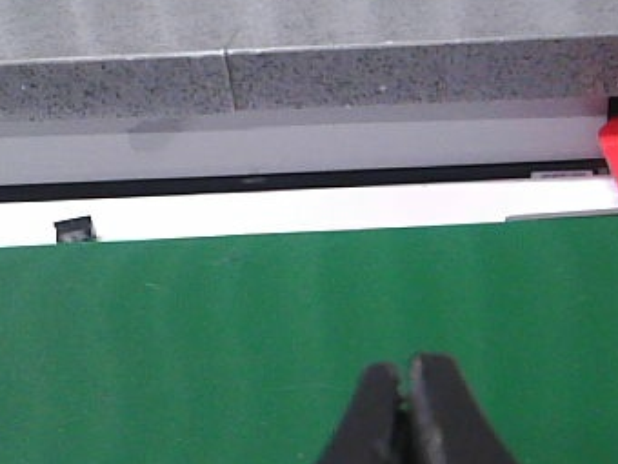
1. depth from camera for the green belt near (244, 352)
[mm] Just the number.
319
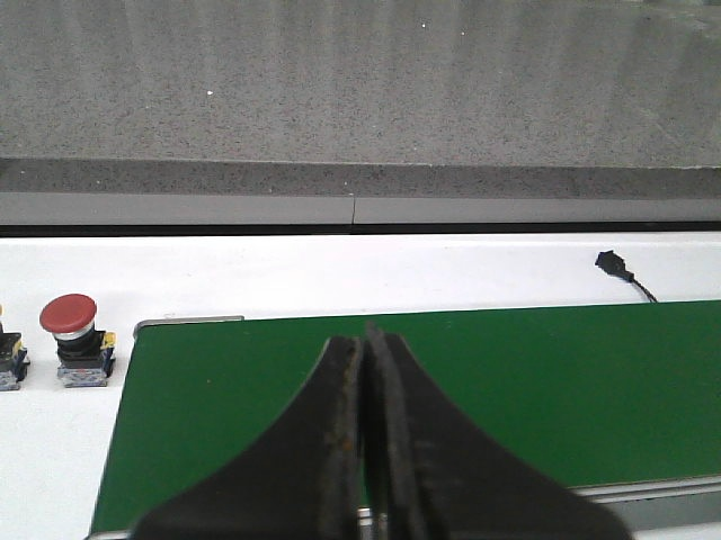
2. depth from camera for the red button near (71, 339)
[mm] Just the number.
408
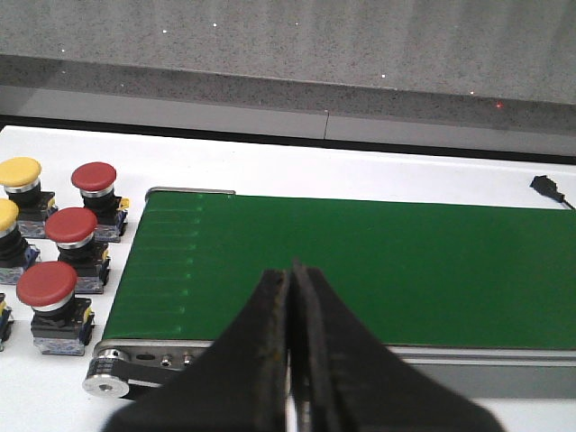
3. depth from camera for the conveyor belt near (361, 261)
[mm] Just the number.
360
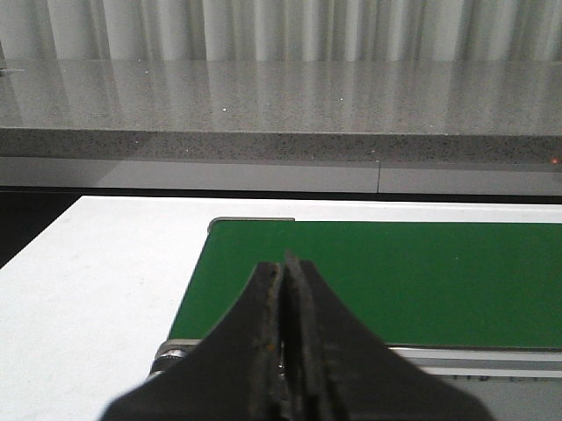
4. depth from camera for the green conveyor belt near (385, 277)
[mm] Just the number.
319
